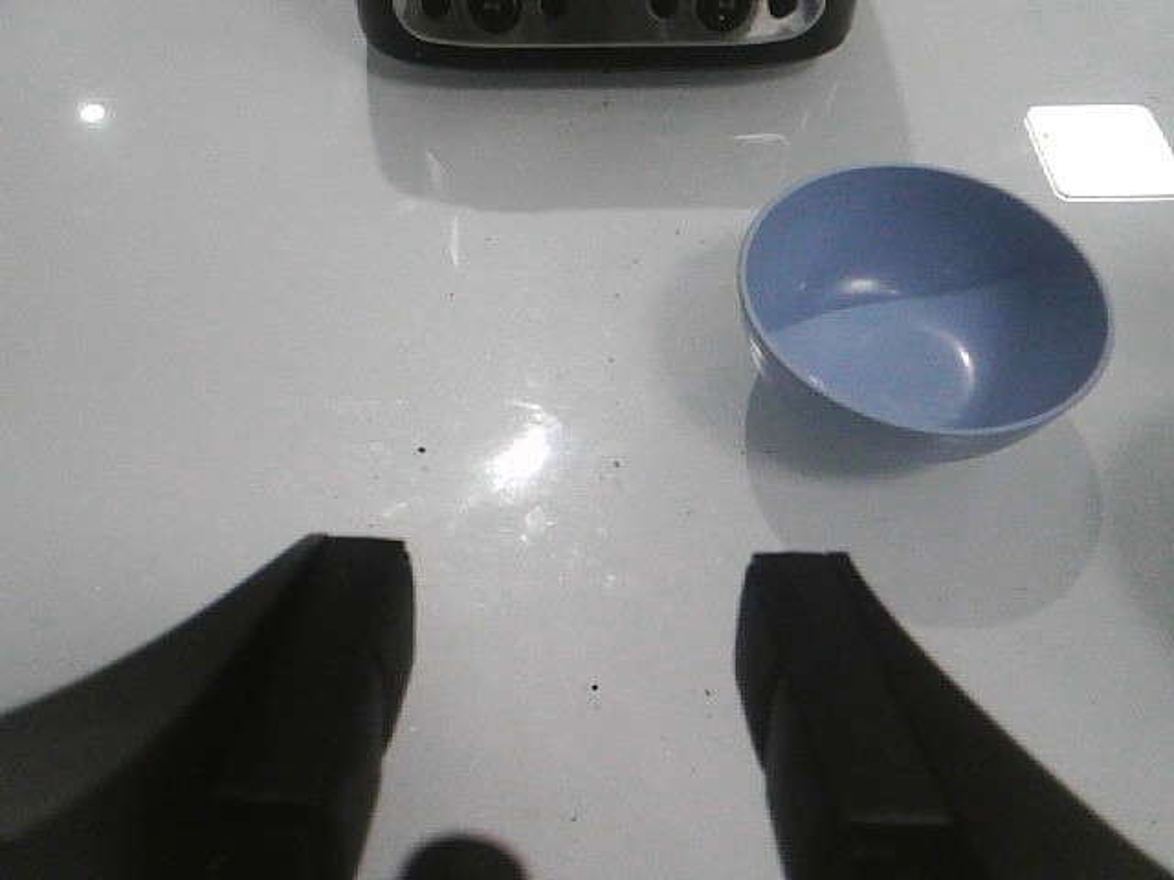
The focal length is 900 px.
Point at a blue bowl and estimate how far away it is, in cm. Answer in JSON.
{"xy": [927, 303], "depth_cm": 39.4}
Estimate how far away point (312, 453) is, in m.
0.361
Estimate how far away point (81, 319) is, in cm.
40.2
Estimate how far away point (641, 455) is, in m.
0.359
